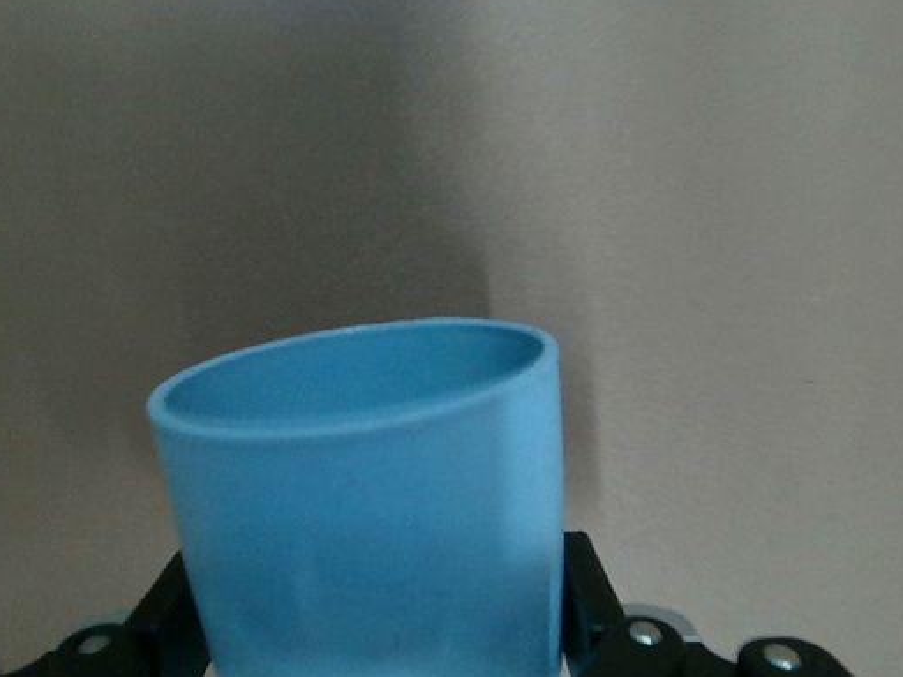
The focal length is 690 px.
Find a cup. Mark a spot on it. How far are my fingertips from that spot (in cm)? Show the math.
Where the fingertips would meet: at (391, 568), depth ≈ 16.4 cm
Cup: at (364, 475), depth ≈ 10.1 cm
Forward = object depth - fingertip depth = 10.1 - 16.4 = -6.3 cm
Right of the fingertips ≈ 0.0 cm
Down from the fingertips ≈ -3.7 cm
Straight-line distance = sqrt(forward^2 + right^2 + down^2) = sqrt((-6.3)^2 + 0.0^2 + (-3.7)^2) = 7.3 cm
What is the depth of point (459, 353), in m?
0.162
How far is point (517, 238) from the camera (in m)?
0.180
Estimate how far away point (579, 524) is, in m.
0.183
